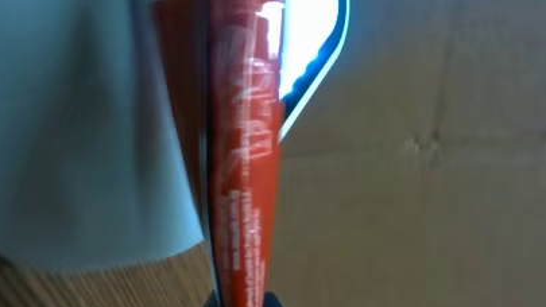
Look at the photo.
Q: I'm checking: the surface at <529, 198> further than 6 inches from the camera? True or false?
A: true
Q: Is the white scanner seen at <24, 88> more than 1.6 inches from where the picture was taken? True or false?
A: true
Q: Based on this photo, what's the distance between the cardboard wall seen at <496, 182> and the white scanner seen at <24, 88>?
A: ~9.6 inches
Q: Which has more distance from the camera: the surface at <39, 298> or the surface at <356, 228>?
A: I think the surface at <356, 228>.
Q: Pick the nearer of the surface at <313, 155> and the surface at <27, 49>.
A: The surface at <27, 49>.
